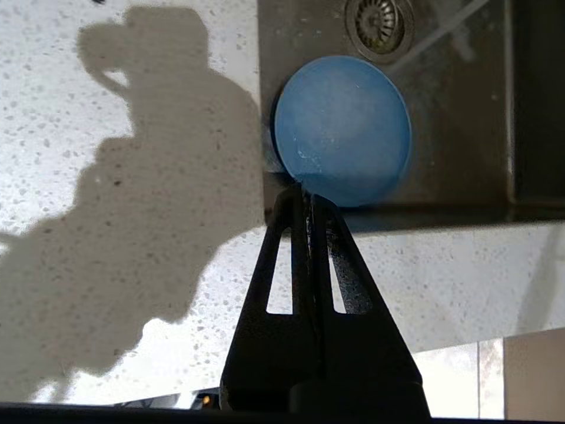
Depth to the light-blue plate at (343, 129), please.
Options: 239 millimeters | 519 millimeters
519 millimeters
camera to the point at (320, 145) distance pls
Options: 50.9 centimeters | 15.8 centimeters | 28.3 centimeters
50.9 centimeters
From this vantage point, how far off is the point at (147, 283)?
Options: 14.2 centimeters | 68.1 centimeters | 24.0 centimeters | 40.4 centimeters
24.0 centimeters
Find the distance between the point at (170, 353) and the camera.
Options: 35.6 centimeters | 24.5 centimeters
24.5 centimeters
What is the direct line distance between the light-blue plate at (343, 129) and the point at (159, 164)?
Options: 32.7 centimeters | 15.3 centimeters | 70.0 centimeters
32.7 centimeters
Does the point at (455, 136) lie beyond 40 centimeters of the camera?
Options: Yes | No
Yes
